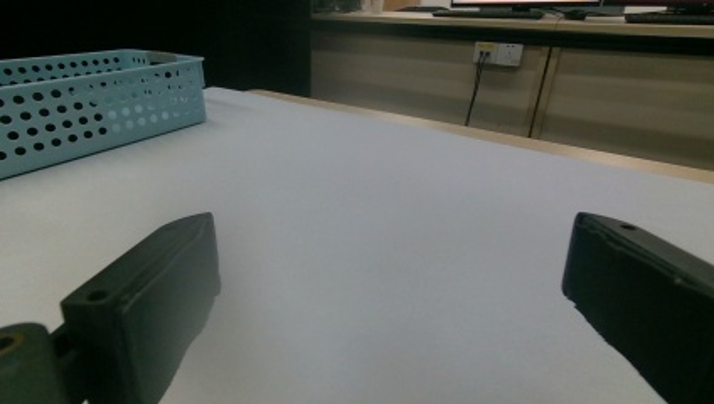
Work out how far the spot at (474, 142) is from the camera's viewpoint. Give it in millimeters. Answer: 440 mm
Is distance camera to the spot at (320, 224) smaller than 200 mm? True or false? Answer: False
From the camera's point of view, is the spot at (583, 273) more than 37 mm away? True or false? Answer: True
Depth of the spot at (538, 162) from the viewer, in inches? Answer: 15 in
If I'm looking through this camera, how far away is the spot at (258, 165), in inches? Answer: 15 in
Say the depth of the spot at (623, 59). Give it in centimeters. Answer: 118 cm
